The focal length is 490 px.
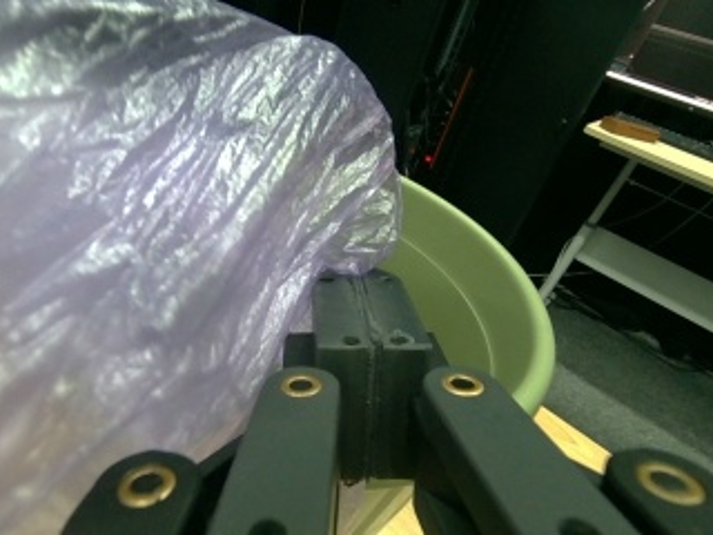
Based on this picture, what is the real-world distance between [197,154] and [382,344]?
83 mm

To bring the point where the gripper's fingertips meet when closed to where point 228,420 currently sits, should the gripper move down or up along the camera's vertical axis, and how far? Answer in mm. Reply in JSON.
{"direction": "down", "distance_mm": 28}

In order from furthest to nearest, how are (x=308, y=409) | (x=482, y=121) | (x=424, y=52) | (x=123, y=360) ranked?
(x=482, y=121) > (x=424, y=52) > (x=123, y=360) > (x=308, y=409)

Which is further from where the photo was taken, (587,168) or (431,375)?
(587,168)

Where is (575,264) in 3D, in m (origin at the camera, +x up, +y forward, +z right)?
(0.013, 1.989, 0.856)

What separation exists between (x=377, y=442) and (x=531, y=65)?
178.3cm

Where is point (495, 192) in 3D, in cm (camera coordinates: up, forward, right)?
(26.7, 178.6, 49.2)

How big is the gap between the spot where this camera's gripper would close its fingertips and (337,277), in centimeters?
1.9

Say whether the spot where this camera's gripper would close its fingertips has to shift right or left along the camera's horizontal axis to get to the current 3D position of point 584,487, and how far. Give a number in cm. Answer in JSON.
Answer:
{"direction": "right", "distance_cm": 2.7}

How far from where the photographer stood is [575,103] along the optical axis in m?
1.483

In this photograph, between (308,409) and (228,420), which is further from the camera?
(228,420)

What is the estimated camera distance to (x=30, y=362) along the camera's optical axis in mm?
90

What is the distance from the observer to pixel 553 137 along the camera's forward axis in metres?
1.553

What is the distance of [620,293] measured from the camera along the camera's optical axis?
78.45 inches

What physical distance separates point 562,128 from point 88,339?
163.6cm

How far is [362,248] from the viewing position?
14.0cm

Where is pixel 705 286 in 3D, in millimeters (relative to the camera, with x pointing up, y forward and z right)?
(-65, 1760, 1181)

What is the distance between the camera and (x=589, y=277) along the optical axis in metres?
2.010

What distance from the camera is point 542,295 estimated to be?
6.287 feet

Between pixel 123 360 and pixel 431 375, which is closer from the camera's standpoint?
pixel 431 375

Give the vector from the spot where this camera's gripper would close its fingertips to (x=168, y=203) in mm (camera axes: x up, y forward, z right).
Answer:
(23, 9, -47)

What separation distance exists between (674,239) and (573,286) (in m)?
0.375

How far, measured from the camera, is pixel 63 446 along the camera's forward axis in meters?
0.088

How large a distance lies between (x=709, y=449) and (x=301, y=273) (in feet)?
6.239

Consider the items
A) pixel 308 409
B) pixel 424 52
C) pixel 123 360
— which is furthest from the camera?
pixel 424 52

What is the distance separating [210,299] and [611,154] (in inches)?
70.62

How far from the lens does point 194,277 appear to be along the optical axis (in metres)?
0.114
